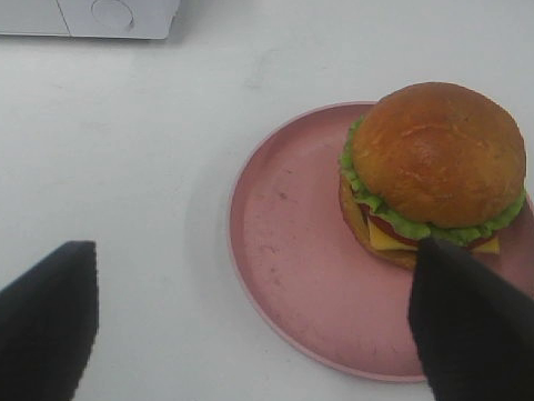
Q: Side offset from my fingertips to the pink plate at (288, 248)? Tell me briefly.
A: For the pink plate at (288, 248): 3.0 cm to the right.
Q: Question for the scene: gripper goes 30 cm ahead in its facing direction — is the burger at (436, 174) still beyond it? (yes/no)
A: no
Q: From the jaws, how far left or right is the burger at (436, 174)? Tell me briefly.
A: That's 11.2 cm to the right.
Q: if the hand moves 43 cm straight ahead, does it still fall short of the pink plate at (288, 248)
(yes/no)
A: no
